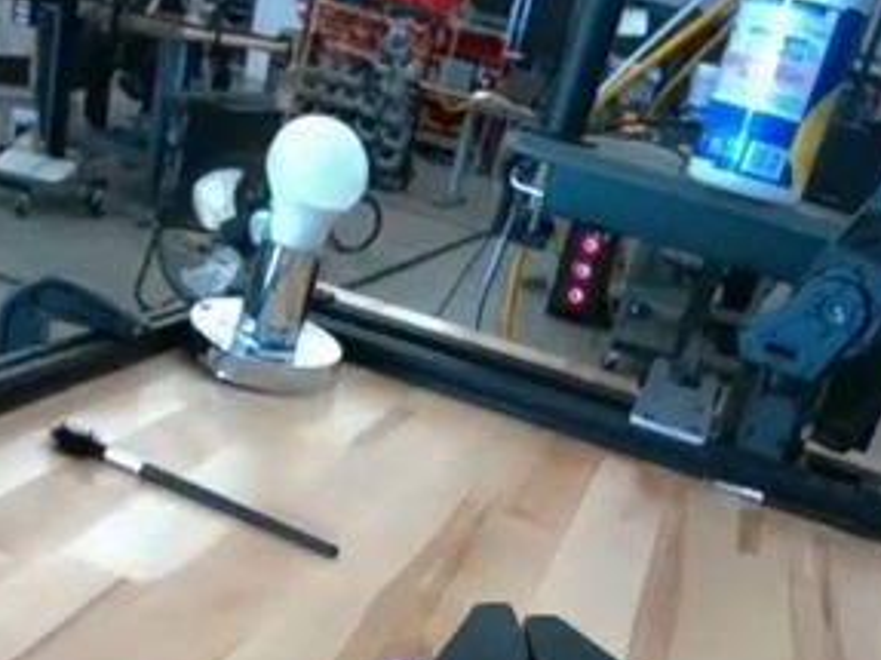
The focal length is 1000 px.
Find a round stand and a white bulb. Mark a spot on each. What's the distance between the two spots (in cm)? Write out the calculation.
Round stand: at (293, 376), depth: about 59.4 cm
White bulb: at (320, 170), depth: about 56.2 cm
Offset across the image: about 11.5 cm
Depth offset = 59.4 - 56.2 = 3.2 cm
Total distance = sqrt(offset across the image^2 + depth offset^2) = sqrt(11.5^2 + 3.2^2) = 11.9 cm
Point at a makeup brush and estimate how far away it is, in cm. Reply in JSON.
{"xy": [75, 443], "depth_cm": 46.2}
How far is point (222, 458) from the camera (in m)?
0.50
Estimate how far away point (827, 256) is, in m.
0.57
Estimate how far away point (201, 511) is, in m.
0.44
